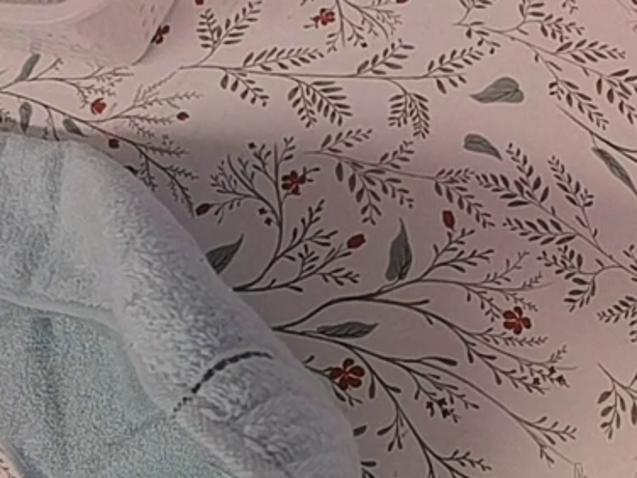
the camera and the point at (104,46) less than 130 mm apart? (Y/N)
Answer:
N
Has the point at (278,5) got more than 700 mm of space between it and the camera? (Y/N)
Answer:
N
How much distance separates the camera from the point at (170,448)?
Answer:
Approximately 263 mm.
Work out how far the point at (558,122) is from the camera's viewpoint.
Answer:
I'd estimate 313 mm.
